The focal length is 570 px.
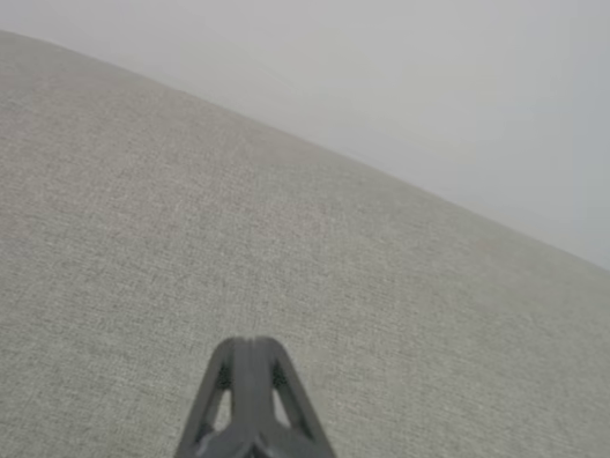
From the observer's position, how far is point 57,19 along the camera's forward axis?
0.52 m

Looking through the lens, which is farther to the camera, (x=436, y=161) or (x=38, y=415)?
(x=436, y=161)

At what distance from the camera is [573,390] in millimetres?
287

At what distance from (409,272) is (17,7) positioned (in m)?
0.45

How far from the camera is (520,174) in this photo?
625 mm

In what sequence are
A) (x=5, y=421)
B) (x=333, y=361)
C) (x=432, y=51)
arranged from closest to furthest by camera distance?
(x=5, y=421) < (x=333, y=361) < (x=432, y=51)

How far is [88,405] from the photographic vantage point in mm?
178

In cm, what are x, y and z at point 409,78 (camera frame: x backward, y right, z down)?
(-56.3, 9.7, -14.6)

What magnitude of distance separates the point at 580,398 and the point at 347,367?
0.420 feet

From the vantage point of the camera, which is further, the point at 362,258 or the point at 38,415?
the point at 362,258

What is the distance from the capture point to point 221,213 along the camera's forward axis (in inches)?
11.65

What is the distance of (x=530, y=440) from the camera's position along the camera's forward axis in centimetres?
24.9

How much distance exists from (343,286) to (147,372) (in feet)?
0.39

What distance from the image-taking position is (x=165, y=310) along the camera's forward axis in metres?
0.23

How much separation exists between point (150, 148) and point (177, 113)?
54mm

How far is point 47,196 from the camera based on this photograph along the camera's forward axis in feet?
0.83

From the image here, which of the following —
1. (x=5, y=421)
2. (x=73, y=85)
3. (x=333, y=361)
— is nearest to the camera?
(x=5, y=421)

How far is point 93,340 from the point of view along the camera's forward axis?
199 millimetres

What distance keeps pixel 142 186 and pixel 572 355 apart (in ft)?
0.81

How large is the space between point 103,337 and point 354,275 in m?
0.14

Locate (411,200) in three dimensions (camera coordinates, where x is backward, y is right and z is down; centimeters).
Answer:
(-38.8, 6.9, -1.9)

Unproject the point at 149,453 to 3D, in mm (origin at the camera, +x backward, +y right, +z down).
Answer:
(-174, -51, 73)

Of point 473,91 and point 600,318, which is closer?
point 600,318
